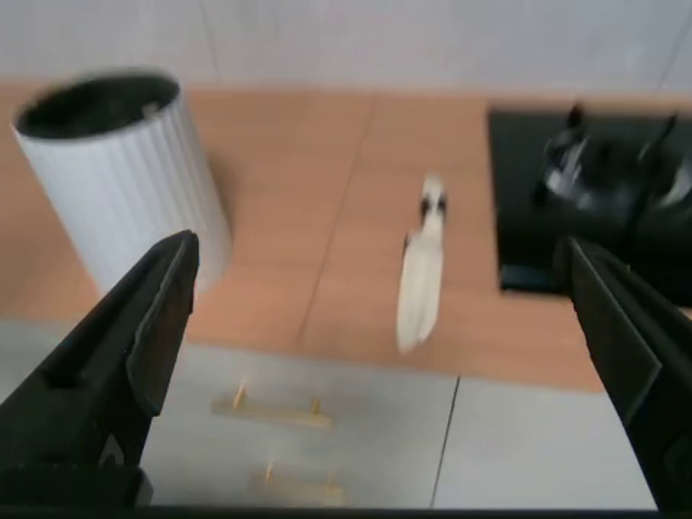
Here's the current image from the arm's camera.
Query: How far away from the viewer does the surface at column 67, row 392 sit?
1) 7 centimetres
2) 25 centimetres
3) 14 centimetres
Result: 1) 7 centimetres
Query: Which one's nearer, the white ribbed cylindrical holder at column 126, row 176 or the surface at column 365, row 441?
1) the white ribbed cylindrical holder at column 126, row 176
2) the surface at column 365, row 441
Result: 1) the white ribbed cylindrical holder at column 126, row 176
Query: what's the real distance the white knife at column 423, row 278 to the white ribbed cylindrical holder at column 126, row 176
1) 30 centimetres
2) 16 centimetres
Result: 1) 30 centimetres
